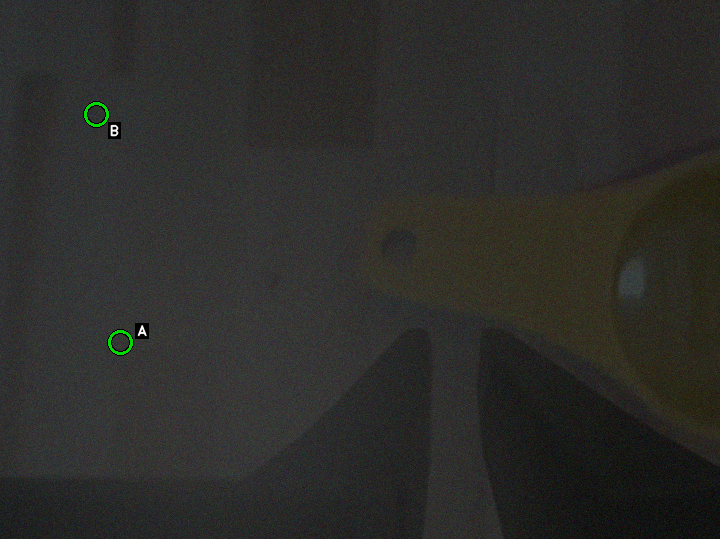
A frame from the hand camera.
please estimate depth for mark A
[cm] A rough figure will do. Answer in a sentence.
The distance between the camera and mark A comes out to 23 centimeters.
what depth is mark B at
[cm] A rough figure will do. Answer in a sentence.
The z-distance from the camera to mark B is 23 centimeters.
